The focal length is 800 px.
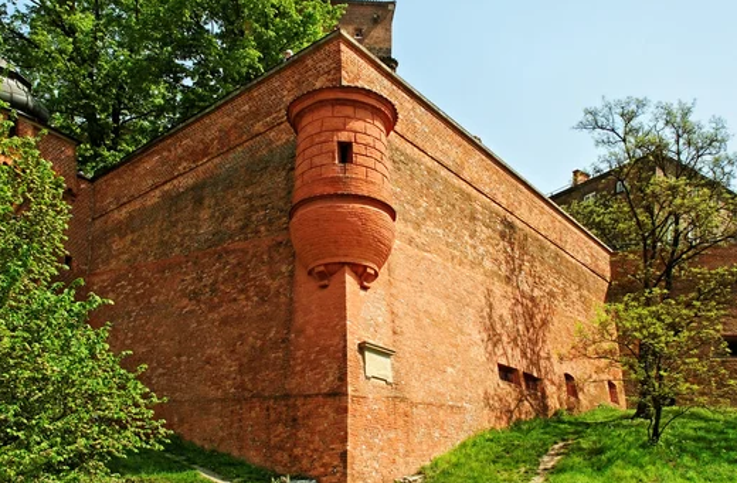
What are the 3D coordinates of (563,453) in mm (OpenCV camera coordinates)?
(3634, 3965, 14880)

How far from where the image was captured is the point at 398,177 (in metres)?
15.7

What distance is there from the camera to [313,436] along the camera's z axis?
1261cm

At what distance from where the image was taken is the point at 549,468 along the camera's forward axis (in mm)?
14049

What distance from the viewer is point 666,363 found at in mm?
16232

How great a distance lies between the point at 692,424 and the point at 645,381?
7.42ft

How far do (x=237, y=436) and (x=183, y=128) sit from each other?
7.52 metres

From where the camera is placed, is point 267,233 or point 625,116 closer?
point 267,233

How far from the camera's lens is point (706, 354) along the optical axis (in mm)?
25552

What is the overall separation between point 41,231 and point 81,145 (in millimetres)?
13184

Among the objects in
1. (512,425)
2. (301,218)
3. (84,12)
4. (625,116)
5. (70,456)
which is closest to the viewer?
(70,456)

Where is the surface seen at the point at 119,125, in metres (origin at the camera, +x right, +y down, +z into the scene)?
(-8.19, -3.83, 26.21)

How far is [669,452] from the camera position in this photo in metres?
14.6

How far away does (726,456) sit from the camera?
48.6ft

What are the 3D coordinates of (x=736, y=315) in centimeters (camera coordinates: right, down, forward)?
(1183, 237, 2570)

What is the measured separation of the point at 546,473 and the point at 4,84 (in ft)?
49.5

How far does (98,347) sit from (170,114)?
1665 centimetres

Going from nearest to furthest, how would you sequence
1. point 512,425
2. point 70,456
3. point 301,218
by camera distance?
point 70,456 → point 301,218 → point 512,425

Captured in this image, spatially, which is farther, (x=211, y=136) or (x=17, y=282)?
(x=211, y=136)

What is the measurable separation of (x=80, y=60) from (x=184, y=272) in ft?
41.3

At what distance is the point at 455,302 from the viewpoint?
16.5 meters

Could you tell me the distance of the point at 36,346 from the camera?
31.8ft

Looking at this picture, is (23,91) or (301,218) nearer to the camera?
(301,218)
